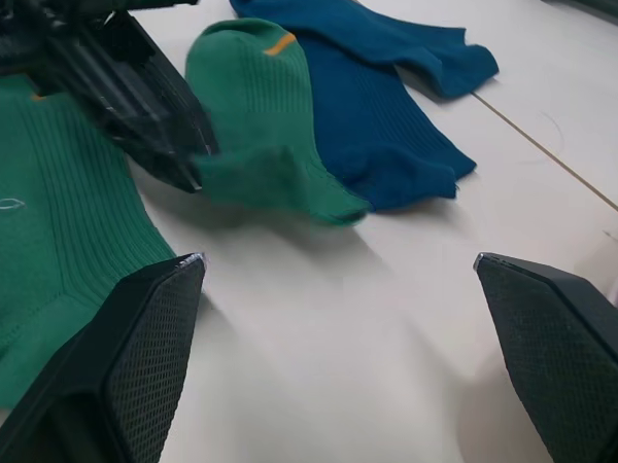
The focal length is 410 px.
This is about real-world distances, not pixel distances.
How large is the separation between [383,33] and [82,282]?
0.917 ft

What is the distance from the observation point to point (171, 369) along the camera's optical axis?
79 millimetres

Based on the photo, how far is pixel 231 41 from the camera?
0.749 feet

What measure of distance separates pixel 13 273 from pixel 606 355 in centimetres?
19.7

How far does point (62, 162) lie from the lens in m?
0.21

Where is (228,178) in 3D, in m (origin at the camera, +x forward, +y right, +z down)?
(0.169, -0.034, -0.022)

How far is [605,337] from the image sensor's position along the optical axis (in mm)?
60

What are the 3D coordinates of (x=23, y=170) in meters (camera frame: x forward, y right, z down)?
(0.201, -0.144, -0.031)

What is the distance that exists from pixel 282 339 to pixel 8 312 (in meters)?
0.11

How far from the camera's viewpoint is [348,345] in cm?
18.0

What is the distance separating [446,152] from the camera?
10.01 inches

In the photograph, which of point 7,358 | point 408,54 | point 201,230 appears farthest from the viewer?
point 408,54

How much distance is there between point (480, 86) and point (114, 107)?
0.27 metres

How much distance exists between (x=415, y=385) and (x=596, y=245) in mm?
147

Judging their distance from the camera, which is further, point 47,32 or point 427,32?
point 427,32

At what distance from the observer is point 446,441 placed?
0.519 feet

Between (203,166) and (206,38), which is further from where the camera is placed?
(206,38)

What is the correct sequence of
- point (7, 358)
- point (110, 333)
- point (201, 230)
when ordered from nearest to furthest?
point (110, 333)
point (7, 358)
point (201, 230)

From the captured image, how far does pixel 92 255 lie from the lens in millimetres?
181

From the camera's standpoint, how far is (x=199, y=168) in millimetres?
161

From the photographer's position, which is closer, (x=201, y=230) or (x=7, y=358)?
(x=7, y=358)

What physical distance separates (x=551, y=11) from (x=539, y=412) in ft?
1.56

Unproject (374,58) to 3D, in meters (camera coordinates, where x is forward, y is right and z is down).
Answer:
(0.305, 0.050, -0.133)
